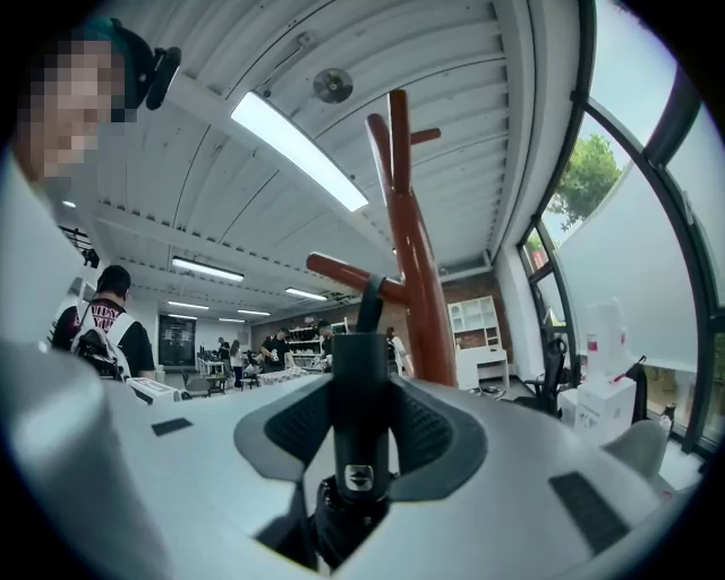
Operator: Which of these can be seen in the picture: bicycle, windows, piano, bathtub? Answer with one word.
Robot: Windows
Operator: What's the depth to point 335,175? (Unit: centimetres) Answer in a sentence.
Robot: Point 335,175 is at a depth of 111 cm.
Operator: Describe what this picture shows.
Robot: A fisheye view of a large room with a black gripper in front, a reddish-brown branched wooden stand behind it, several people in the background, and big windows on the right.
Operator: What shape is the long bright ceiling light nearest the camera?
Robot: It is a long, narrow rectangle.
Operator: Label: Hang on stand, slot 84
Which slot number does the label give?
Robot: The label gives slot 84.
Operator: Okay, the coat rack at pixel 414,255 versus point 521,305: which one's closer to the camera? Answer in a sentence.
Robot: In the comparison between the coat rack at pixel 414,255 and point 521,305, the closer to the camera is the coat rack at pixel 414,255.
